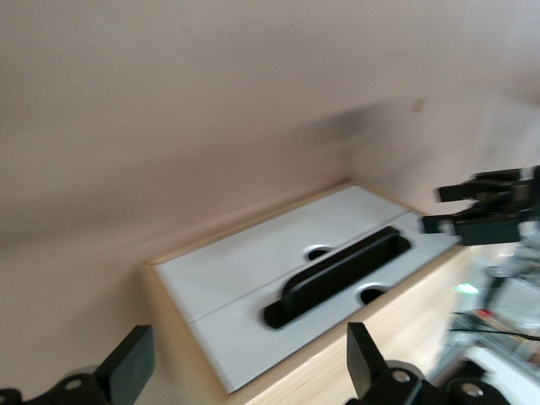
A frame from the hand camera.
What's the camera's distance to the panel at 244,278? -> 34.6 cm
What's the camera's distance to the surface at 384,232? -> 35.7 cm
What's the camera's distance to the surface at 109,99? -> 29.1 cm
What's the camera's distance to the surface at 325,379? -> 29.1 cm
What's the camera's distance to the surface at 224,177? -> 39.5 cm
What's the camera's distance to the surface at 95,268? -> 34.7 cm
